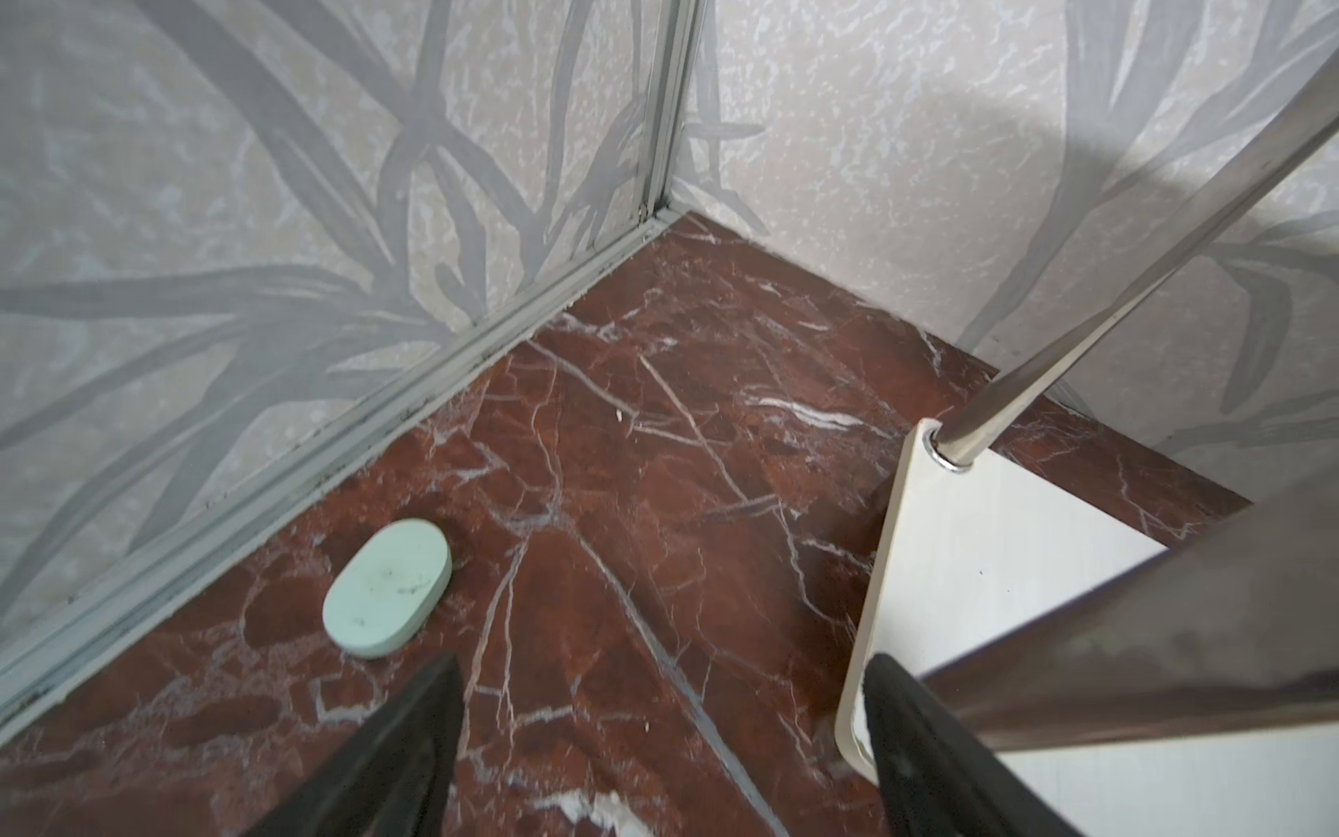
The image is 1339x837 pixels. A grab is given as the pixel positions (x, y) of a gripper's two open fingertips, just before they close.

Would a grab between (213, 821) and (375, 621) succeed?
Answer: No

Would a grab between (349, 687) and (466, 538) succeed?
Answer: Yes

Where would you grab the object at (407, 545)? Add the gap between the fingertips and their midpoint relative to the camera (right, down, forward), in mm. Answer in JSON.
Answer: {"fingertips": [[342, 561], [454, 628]], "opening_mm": 68, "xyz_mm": [-135, 84, 236]}

